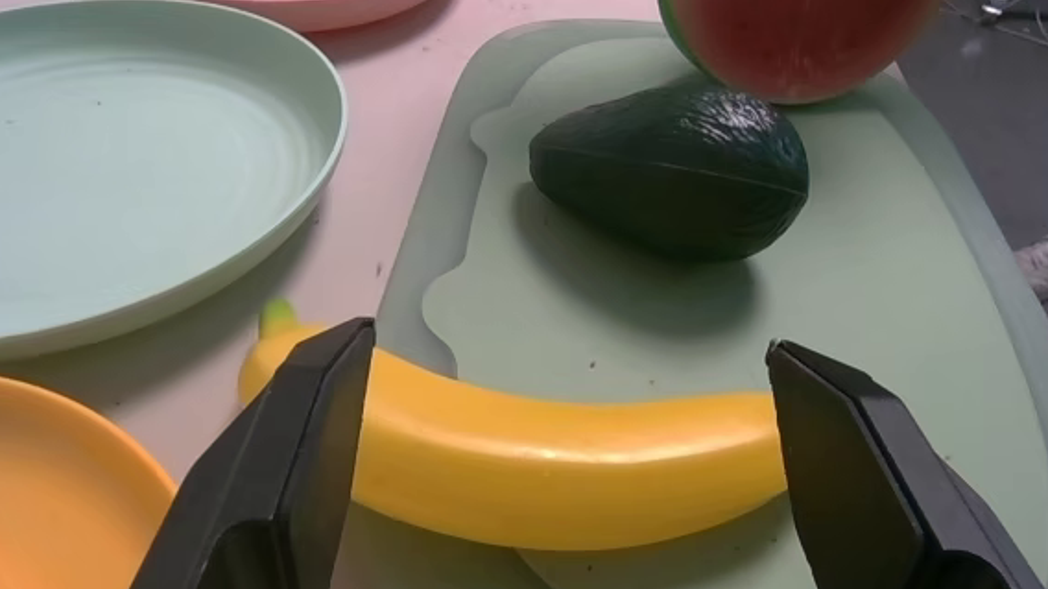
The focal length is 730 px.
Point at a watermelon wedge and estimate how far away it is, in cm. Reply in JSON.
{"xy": [796, 26], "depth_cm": 29.9}
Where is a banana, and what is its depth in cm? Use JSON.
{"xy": [460, 460], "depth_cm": 15.2}
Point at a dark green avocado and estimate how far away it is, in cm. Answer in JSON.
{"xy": [689, 170], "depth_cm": 21.0}
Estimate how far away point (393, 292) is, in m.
0.23
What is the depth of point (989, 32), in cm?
217.8
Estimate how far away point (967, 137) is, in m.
1.79
